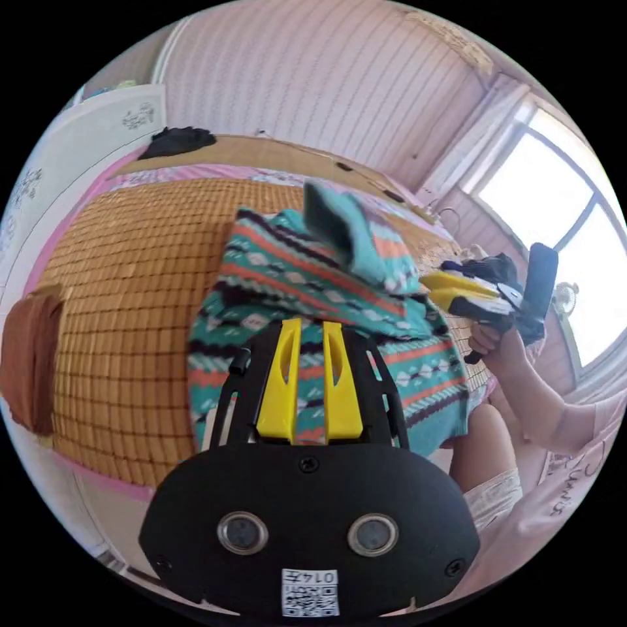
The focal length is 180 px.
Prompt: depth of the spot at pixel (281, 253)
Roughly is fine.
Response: 318 millimeters

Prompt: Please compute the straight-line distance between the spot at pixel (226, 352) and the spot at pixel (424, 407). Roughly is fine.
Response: 337 millimeters

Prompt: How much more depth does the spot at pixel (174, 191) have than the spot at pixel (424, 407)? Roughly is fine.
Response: 84 millimeters

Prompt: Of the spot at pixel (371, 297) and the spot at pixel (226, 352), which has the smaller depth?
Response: the spot at pixel (226, 352)

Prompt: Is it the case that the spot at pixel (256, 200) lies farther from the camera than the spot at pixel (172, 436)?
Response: yes

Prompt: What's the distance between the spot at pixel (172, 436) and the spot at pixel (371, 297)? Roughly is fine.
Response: 386 millimeters

